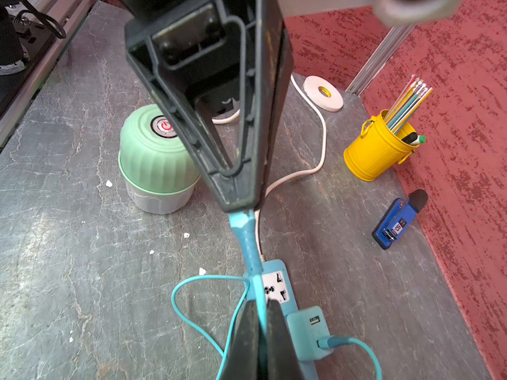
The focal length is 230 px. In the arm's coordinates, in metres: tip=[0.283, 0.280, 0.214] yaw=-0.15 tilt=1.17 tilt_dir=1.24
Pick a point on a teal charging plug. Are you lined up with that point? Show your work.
Teal charging plug: at (307, 324)
Where the gripper would land if lowered vertically: (189, 354)
Gap right in the picture ≈ 0.097 m
Gap up in the picture ≈ 0.022 m
Picture right, in the arm's axes = (cos(yaw), sin(yaw)) = (cos(-0.15), sin(-0.15)) = (0.989, -0.149)
Picture up, in the arm's axes = (-sin(yaw), cos(yaw)) = (0.149, 0.989)
Move = gap right · picture right + gap up · picture up = 0.097 · (0.989, -0.149) + 0.022 · (0.149, 0.989) = (0.099, 0.007) m
Target = tip + move = (0.283, 0.280) + (0.099, 0.007) = (0.382, 0.287) m
Distance to move = √(0.099² + 0.007²) = 0.099 m
Lined up (within 0.02 m)? 0.099 ≥ 0.02, so no
